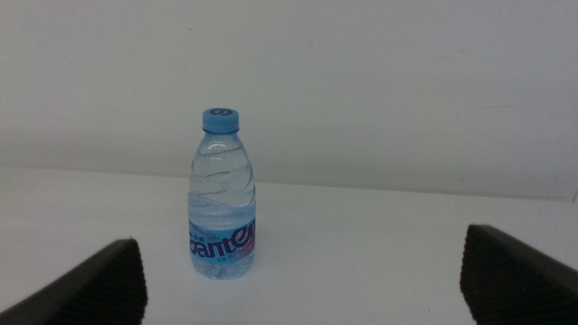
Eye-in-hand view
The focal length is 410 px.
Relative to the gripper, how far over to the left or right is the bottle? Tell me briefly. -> Should be 6.7 cm left.
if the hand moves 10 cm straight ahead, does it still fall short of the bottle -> yes
